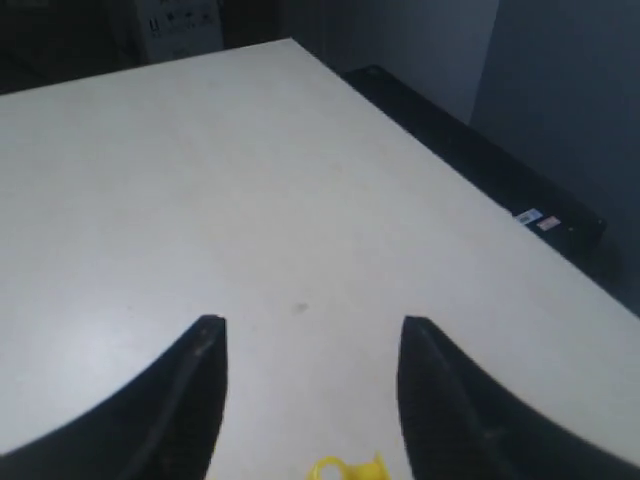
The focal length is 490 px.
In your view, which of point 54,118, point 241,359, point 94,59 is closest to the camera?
point 241,359

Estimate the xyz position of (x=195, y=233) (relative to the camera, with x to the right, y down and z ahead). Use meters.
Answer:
(-0.095, 0.011, 0.382)

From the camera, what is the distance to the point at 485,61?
78.7 cm

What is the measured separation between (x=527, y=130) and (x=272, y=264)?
0.56 metres

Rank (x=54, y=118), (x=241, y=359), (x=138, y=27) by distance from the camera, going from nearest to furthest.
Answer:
(x=241, y=359) → (x=54, y=118) → (x=138, y=27)

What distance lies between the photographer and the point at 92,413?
0.07 m

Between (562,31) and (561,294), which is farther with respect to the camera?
(562,31)

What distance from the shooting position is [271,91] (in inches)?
21.49

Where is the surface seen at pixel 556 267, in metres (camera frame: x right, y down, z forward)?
(0.171, 0.035, 0.358)

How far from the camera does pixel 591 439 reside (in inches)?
10.57

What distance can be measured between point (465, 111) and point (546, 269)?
22.02 inches

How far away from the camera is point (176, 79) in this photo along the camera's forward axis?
1.852 ft

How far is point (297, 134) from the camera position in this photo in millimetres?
485

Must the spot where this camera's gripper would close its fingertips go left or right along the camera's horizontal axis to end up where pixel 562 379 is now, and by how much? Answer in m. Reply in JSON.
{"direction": "right", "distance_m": 0.145}

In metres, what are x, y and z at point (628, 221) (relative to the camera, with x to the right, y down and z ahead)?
(0.408, 0.003, 0.656)

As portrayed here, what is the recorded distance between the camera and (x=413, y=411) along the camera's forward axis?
106mm

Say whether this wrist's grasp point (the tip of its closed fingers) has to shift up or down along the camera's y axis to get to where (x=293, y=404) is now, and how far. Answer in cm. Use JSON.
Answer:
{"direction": "down", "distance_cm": 7.4}

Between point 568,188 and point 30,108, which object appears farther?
point 568,188

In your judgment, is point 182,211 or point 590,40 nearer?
point 182,211

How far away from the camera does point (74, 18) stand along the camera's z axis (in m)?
1.49

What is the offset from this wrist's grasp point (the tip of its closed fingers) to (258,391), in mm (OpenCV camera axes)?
(-34, 68, 168)

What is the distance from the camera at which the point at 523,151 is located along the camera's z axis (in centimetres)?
77.9

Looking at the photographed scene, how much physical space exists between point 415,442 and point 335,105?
452 millimetres

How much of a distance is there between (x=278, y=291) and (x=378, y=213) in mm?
111

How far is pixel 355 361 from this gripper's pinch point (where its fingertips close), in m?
0.19

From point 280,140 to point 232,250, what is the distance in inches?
5.85

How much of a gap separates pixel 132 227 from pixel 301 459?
0.22 meters
